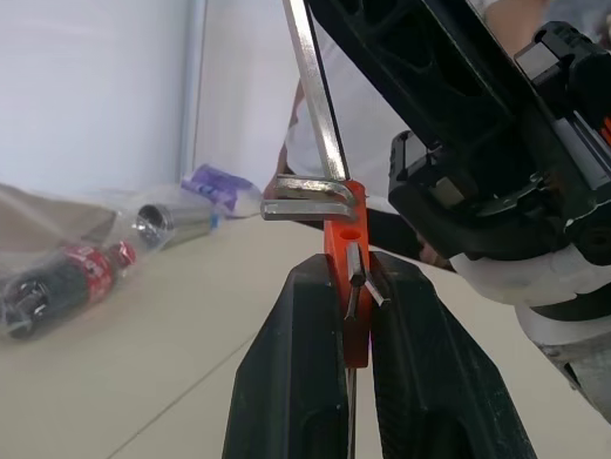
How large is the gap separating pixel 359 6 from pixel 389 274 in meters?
0.054

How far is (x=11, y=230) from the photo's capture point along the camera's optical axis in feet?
1.579

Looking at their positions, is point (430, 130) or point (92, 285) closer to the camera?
point (430, 130)

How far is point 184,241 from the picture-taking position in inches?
25.34

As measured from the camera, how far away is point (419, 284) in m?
0.079

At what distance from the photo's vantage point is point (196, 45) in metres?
1.080

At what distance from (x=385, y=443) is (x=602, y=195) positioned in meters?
0.060

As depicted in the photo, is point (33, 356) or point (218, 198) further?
point (218, 198)

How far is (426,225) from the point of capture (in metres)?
0.129

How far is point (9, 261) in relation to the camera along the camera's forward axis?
43.0 centimetres

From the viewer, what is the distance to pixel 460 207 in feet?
0.401

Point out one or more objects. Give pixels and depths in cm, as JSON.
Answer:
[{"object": "loose hex key", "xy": [309, 65], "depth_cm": 10.0}, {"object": "hex key holder", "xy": [346, 233], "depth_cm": 9.2}]

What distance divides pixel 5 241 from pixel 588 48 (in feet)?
1.686

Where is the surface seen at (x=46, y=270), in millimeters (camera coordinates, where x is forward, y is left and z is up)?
(424, 237, -38)

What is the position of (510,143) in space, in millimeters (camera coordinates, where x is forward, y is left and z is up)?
(109, -48, 20)

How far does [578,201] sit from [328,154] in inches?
1.99

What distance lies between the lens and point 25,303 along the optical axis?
1.309 ft

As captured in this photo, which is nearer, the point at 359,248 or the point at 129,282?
the point at 359,248
